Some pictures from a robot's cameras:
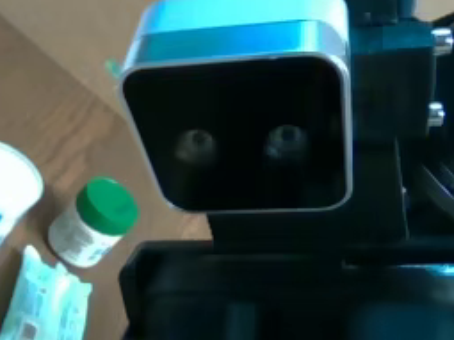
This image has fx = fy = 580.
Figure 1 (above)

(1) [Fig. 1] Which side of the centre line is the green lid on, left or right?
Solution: Left.
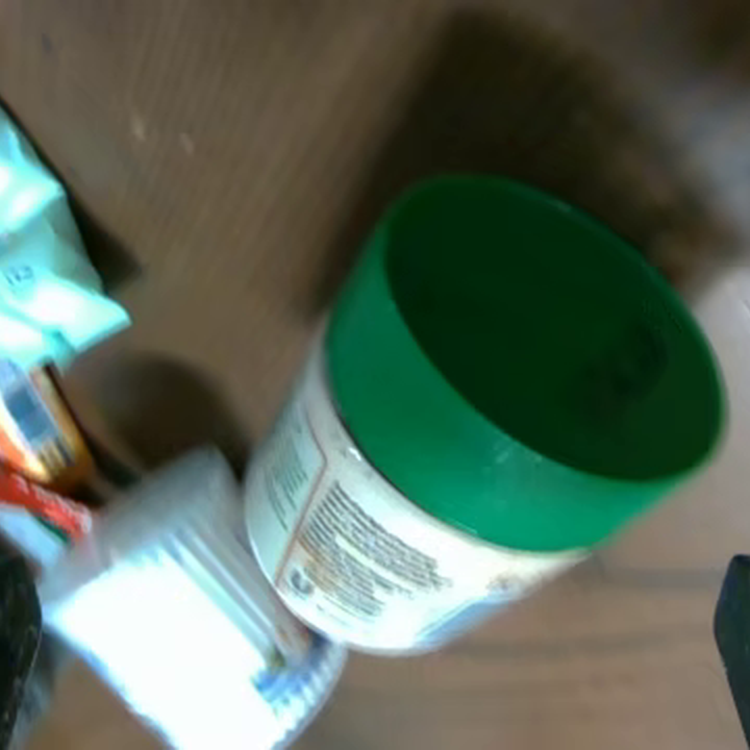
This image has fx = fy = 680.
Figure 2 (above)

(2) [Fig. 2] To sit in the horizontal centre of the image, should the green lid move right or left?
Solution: Left.
